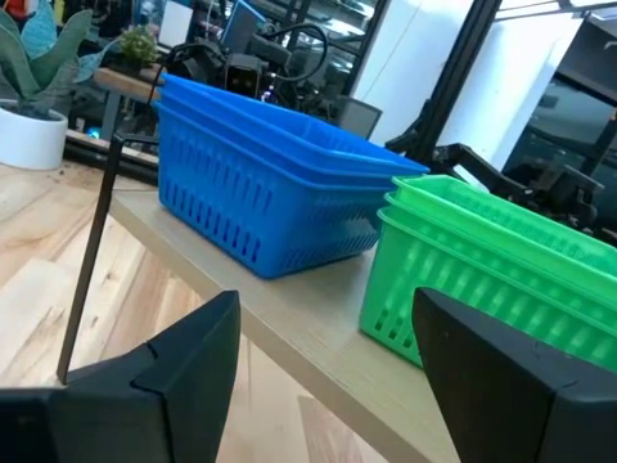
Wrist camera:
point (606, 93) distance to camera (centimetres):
558.8
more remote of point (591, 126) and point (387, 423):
point (591, 126)
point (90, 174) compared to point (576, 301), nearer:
point (576, 301)
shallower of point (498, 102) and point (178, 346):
point (178, 346)
